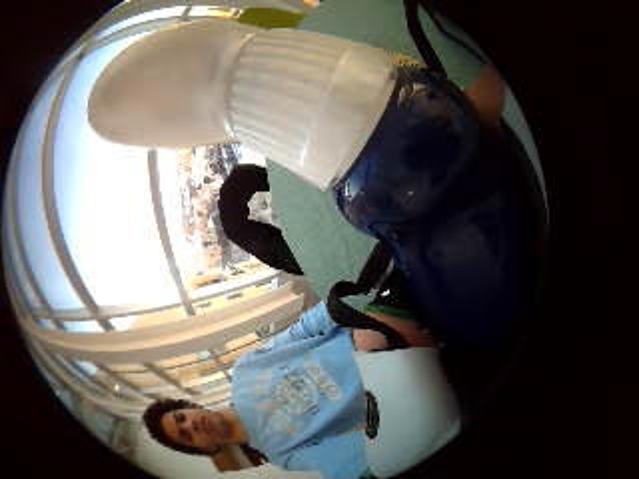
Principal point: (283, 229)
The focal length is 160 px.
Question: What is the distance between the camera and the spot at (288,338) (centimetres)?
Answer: 46.1 centimetres.

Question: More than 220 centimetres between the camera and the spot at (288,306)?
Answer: No.

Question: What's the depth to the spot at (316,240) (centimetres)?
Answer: 37.1 centimetres.

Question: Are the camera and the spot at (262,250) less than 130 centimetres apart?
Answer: Yes.

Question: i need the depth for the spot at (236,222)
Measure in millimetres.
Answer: 804 millimetres.

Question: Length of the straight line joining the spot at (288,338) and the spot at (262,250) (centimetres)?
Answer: 43.7 centimetres.

